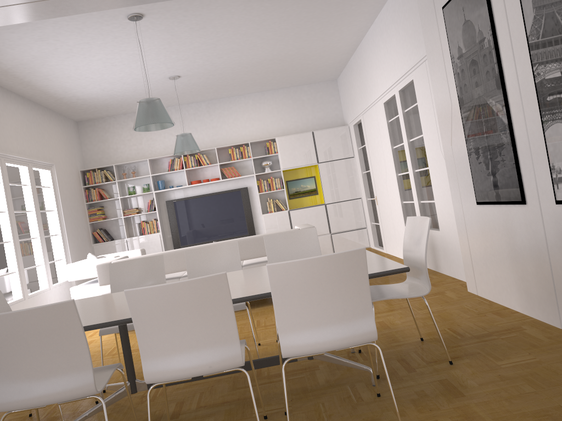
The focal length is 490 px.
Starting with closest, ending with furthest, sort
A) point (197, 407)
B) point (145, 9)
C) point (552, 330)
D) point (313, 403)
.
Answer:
1. point (313, 403)
2. point (197, 407)
3. point (552, 330)
4. point (145, 9)

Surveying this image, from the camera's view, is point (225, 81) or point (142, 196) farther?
point (142, 196)

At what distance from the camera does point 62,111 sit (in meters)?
8.79

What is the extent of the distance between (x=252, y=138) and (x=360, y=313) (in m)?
7.92

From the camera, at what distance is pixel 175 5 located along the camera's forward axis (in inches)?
208

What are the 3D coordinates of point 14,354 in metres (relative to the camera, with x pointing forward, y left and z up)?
(2.23, 1.22, -0.71)

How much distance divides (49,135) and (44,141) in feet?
0.81

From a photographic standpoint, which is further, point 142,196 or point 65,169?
point 142,196

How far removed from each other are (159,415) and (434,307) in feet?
8.57

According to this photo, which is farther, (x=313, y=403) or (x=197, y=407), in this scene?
(x=197, y=407)

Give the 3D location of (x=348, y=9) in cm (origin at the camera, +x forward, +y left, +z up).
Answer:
(626, -87, 247)

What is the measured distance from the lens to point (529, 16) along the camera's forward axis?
3088 mm

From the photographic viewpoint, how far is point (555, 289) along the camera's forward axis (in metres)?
3.37

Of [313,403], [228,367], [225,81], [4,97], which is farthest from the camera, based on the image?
[225,81]

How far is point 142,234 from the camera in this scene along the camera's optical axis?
9.55 m

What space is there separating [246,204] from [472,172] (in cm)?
604

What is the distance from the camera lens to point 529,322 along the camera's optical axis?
361 centimetres

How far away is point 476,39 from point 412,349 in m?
2.42

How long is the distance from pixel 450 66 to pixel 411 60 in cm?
146

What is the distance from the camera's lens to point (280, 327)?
2333 mm

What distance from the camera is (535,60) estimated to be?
10.2ft

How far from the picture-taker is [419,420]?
2441mm

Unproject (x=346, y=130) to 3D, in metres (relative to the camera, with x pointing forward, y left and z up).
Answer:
(9.70, -1.30, 1.39)
